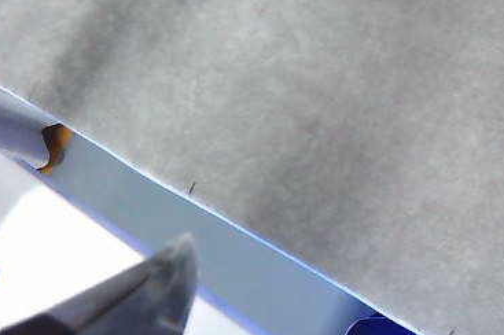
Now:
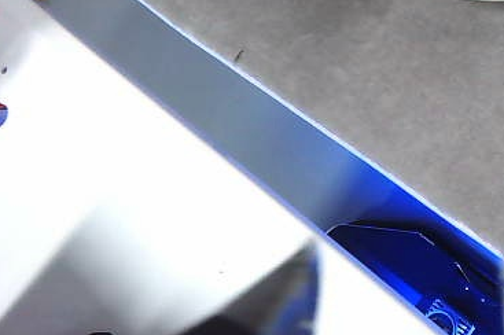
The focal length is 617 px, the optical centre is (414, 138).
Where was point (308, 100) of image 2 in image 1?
[255, 221]
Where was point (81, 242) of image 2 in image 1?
out of view
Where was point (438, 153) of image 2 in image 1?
[376, 255]
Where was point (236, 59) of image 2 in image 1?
[191, 191]
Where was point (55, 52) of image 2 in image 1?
[36, 209]
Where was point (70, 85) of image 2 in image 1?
[50, 238]
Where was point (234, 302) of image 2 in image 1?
on the gripper
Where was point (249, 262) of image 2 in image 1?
out of view
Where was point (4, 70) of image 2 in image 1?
out of view
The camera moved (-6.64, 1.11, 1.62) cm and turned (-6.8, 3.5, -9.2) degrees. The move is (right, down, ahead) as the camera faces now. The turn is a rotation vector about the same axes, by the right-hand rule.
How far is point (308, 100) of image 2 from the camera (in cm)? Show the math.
Match in image 1: (255, 221)
Lens distortion: small
Without the rotation = (255, 221) rotated by (6.8, -3.5, 9.2) degrees = (210, 119)
Disparity in x = 210 − 308 = -98 px
Pixels from centre = 210 − 414 = -204 px
Depth = (focal length × move right − pixels from centre × move ahead) / disparity = (617 × (-6.64) − (-204) × 1.62) / (-98) = (-4096.88 − (-330.48)) / (-98) = -3766.4 / (-98) = 38.4 cm
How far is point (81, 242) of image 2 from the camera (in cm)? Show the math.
Match in image 1: out of view, so can't triangulate
Depth by eye ≈ 40.6 cm
